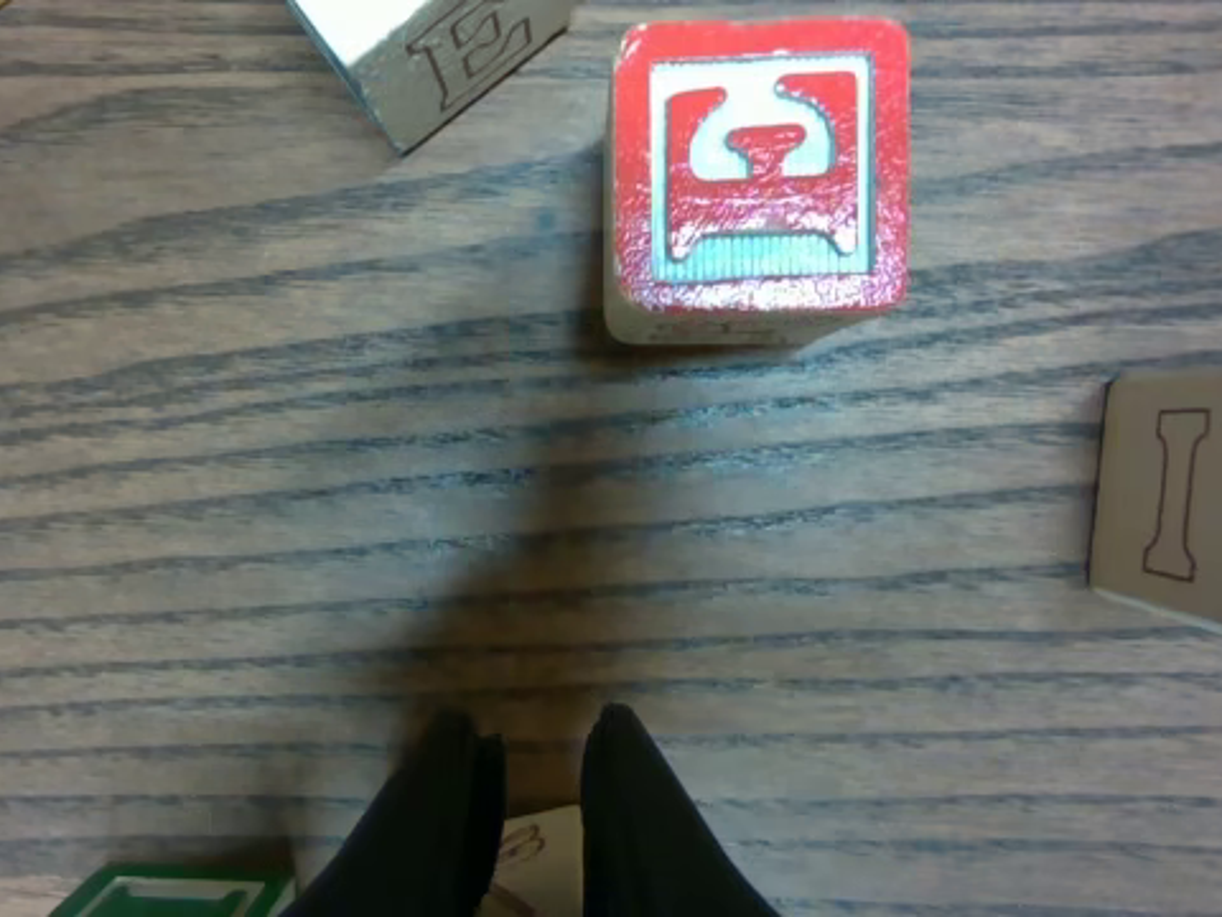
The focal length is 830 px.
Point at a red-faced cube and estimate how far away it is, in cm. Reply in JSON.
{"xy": [759, 105], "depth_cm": 8.4}
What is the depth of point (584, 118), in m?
0.116
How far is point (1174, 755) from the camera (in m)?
0.111
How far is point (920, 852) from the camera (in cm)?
11.4
